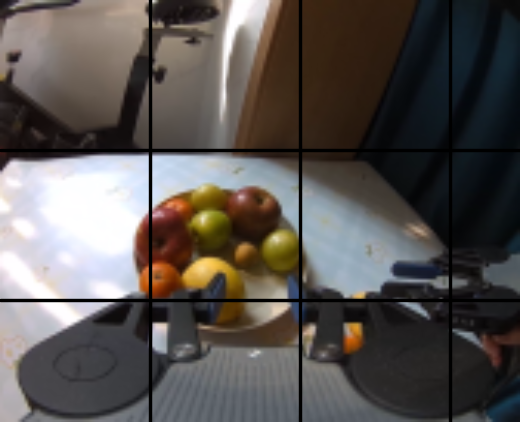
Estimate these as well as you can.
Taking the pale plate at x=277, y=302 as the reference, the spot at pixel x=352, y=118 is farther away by twenty-seven centimetres.
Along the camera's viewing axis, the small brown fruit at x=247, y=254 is twenty-six centimetres out.
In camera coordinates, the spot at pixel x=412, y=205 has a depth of fifty-four centimetres.
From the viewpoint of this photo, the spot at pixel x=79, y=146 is forty-eight centimetres away.
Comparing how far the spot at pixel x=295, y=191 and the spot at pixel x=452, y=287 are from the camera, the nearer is the spot at pixel x=452, y=287.
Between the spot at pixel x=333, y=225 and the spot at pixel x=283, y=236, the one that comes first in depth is the spot at pixel x=283, y=236.
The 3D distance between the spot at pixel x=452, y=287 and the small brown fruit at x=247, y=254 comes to twenty-one centimetres.
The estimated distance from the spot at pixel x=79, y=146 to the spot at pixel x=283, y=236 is fifty-six centimetres.
